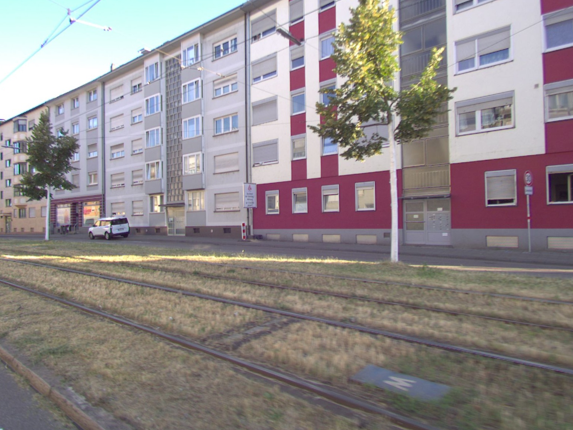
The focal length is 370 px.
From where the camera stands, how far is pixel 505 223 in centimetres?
1650

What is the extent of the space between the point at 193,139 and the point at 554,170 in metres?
22.1

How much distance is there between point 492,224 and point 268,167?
1302 centimetres

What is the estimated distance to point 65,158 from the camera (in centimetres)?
2328

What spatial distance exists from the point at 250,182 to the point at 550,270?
16.9 meters

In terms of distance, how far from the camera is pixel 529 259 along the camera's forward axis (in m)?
13.8

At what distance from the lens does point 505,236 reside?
16523 mm

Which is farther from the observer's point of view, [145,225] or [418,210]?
[145,225]

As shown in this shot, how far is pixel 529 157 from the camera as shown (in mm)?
15956

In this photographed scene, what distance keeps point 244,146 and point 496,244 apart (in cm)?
1592

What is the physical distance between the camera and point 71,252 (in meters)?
13.9

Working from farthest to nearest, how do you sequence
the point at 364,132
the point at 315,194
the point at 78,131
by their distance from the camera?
the point at 78,131
the point at 315,194
the point at 364,132

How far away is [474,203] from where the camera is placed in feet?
56.4

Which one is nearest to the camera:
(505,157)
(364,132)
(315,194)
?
(364,132)

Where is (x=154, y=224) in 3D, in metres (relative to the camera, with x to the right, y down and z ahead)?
(-11.49, 0.84, 31.48)

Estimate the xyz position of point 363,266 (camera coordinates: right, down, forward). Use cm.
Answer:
(198, 130, 982)

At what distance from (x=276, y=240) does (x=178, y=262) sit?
13493mm

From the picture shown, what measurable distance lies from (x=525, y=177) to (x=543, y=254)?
132 inches

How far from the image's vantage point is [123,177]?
34.3 metres

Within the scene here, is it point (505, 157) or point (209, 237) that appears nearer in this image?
point (505, 157)

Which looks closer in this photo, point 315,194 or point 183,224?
point 315,194

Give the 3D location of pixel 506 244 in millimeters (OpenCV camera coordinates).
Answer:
(9289, 1230, 16504)

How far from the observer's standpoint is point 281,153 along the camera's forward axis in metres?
23.6
